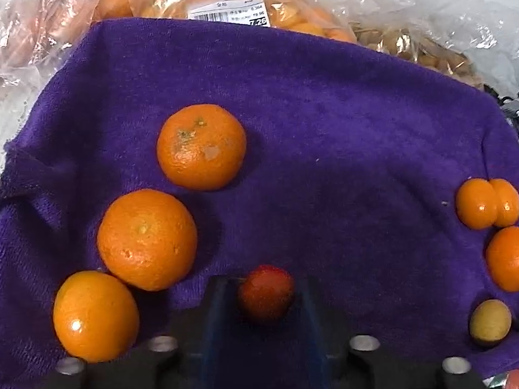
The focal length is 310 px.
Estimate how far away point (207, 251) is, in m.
0.135
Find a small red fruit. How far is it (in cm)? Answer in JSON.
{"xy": [266, 292], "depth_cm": 11.4}
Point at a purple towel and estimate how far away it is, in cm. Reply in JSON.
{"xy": [364, 144], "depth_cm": 18.7}
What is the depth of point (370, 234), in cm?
15.7
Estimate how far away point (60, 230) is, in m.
0.112
